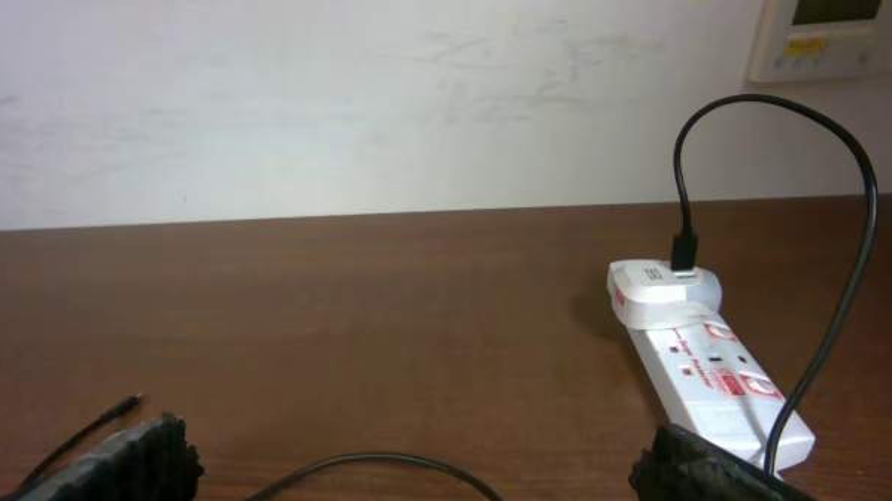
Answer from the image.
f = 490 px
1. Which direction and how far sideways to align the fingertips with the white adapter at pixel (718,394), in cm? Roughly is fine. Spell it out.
right by eighteen centimetres
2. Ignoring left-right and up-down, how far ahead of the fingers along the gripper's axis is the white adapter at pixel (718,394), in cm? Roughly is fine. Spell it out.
sixteen centimetres
